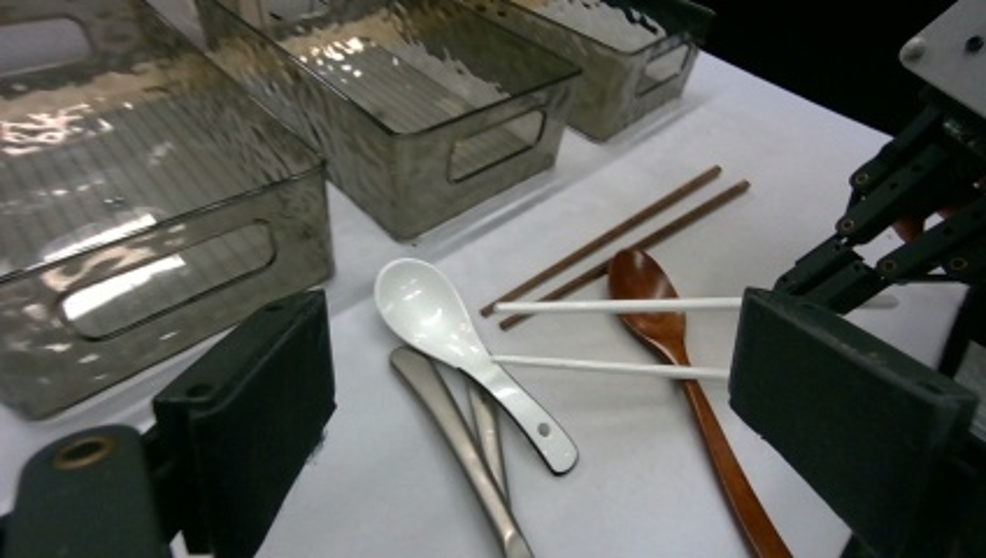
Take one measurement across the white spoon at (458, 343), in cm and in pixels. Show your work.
True span ~ 13.5 cm
Edge pixels: (383, 267), (575, 460)
Span in pixels = sqrt((575 - 383)**2 + (460 - 267)**2) = 272 px
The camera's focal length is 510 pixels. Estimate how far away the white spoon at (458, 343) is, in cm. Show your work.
Distance = focal length * true span / span in pixels = 510 * 13.5 / 272 = 25.3 cm
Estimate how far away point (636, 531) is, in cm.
21.5
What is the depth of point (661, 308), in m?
0.268
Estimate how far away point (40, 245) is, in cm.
27.3
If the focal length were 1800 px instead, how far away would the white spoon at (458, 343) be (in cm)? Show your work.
Distance = focal length * true span / span in pixels = 1800 * 13.5 / 272 = 89.3 cm
